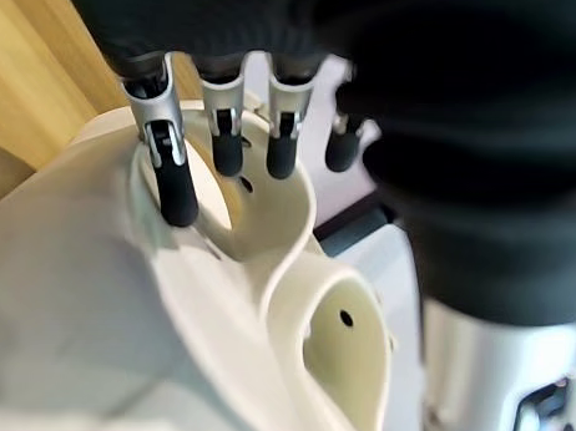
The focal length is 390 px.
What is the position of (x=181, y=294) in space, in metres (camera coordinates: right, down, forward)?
(-0.036, 0.027, 0.130)

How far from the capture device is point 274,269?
173 mm

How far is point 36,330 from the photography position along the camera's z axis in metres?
0.105

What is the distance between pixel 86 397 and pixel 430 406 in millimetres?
90

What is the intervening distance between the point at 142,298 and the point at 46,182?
0.056 m

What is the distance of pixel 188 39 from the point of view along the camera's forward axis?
7.5cm

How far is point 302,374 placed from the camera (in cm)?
16.0

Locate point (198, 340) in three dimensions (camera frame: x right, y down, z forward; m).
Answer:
(-0.029, 0.041, 0.124)

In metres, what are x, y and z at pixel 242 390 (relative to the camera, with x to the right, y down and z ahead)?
(-0.014, 0.056, 0.122)

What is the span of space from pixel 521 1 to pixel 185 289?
0.391 feet

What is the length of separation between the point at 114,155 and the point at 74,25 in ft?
0.553

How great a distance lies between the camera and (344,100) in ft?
0.233

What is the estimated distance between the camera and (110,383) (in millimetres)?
106

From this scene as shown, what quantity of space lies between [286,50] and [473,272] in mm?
53

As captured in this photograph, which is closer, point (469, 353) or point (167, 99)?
point (469, 353)

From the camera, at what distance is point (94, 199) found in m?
0.126

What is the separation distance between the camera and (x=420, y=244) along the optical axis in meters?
0.069

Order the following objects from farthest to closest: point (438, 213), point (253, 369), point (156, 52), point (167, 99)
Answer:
point (253, 369), point (167, 99), point (156, 52), point (438, 213)

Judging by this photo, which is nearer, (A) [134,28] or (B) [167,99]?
(A) [134,28]

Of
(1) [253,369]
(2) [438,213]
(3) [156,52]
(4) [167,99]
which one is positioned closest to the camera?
(2) [438,213]

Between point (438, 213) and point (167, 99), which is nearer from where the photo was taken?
point (438, 213)

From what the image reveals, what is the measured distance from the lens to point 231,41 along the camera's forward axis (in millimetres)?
74

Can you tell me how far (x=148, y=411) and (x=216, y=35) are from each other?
99 mm
